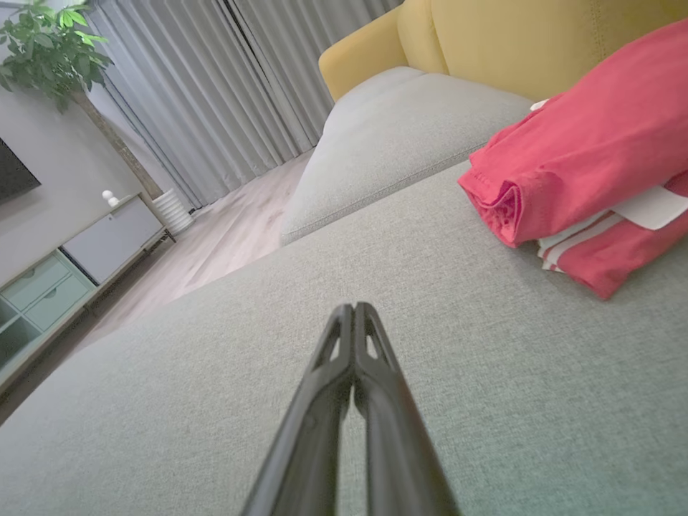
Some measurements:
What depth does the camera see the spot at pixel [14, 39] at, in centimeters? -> Approximately 256.5 cm.
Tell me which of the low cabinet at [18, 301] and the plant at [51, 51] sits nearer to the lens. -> The low cabinet is closer.
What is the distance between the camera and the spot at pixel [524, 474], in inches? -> Its depth is about 5.4 in.
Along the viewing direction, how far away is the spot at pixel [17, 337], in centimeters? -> Estimated at 178.4 cm.
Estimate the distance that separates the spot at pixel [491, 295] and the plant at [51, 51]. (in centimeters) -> My estimate is 360.1 cm.
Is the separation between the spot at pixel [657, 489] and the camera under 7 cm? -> no
